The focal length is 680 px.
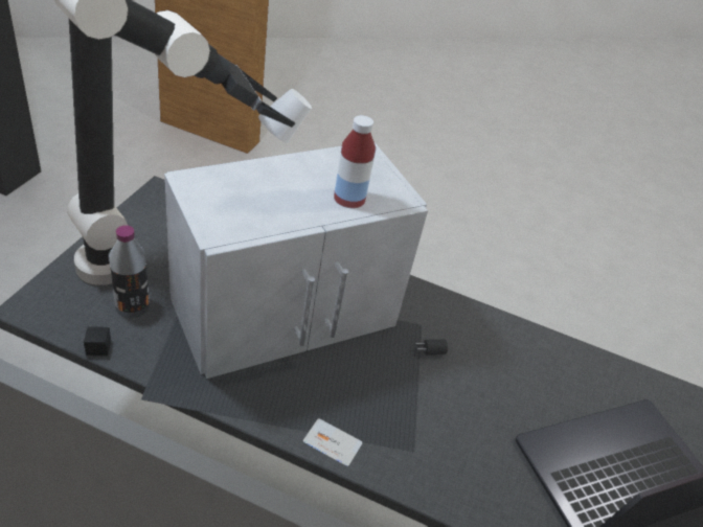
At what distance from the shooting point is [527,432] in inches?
47.12

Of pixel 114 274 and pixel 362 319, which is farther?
pixel 362 319

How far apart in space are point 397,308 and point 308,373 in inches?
8.45

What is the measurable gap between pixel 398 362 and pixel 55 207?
159.7 centimetres

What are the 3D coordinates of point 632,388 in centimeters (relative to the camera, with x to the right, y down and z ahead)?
(54.3, 24.2, 132.5)

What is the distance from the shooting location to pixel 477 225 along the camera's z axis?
2.642 metres

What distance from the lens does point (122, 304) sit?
1.246 m

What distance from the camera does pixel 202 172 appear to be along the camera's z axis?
44.88 inches

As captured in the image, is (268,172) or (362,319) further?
(362,319)

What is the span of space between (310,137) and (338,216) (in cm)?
188.6

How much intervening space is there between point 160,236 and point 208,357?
39.7cm

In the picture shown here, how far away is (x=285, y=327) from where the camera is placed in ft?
3.915

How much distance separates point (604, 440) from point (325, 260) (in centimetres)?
58.8

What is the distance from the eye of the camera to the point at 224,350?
3.807 ft

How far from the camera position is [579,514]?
43.00 inches

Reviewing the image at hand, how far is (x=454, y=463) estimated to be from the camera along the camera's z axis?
3.748 feet

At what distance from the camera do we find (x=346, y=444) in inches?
44.76

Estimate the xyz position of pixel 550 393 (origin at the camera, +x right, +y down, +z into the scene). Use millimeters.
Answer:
(374, 245, 1285)

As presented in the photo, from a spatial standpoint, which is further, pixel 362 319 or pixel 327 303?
pixel 362 319

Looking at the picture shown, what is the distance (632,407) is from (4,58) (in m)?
2.041

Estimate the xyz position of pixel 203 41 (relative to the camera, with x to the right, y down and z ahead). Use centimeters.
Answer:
(-24.9, -37.3, 114.3)
